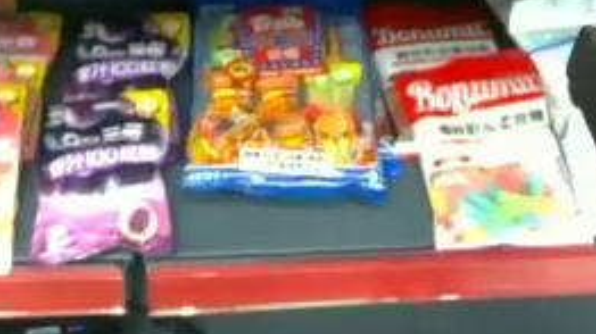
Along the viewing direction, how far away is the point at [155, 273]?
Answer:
approx. 0.593 meters
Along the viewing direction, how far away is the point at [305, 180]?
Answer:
approx. 0.613 meters
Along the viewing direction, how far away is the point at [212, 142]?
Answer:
approx. 0.620 meters
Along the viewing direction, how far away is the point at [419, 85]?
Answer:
approx. 0.660 meters
